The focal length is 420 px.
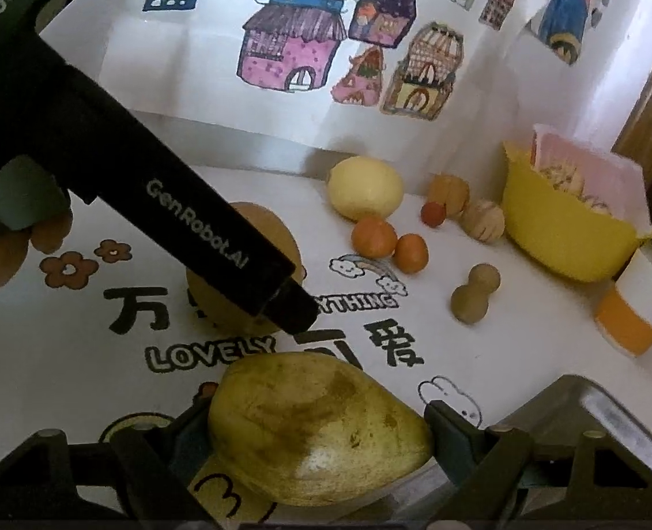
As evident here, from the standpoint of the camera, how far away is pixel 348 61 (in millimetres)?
324

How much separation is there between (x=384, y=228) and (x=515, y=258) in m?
0.212

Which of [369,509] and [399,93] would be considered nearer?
[369,509]

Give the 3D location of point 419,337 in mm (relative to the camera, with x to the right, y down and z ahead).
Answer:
(58, 44, 262)

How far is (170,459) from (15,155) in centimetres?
8.5

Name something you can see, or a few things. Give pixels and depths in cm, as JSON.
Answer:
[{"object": "metal tray", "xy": [623, 420], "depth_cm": 24.8}, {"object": "mottled yellow-green pear", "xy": [319, 426], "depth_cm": 10.4}]

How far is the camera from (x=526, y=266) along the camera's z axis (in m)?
0.435

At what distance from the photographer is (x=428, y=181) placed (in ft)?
1.556

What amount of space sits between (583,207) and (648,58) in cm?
32.5

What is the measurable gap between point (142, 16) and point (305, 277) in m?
0.217

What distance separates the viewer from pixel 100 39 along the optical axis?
240 mm

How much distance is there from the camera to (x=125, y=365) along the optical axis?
6.55 inches

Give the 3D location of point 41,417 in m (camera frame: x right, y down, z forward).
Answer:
(-0.109, 0.055, 0.130)

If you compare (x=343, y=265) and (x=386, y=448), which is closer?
(x=386, y=448)

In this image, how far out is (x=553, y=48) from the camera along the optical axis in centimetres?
42.0

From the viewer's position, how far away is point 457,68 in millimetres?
386

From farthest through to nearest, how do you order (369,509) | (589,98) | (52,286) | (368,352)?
(589,98) > (368,352) > (52,286) > (369,509)

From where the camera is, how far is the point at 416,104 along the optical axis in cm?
38.9
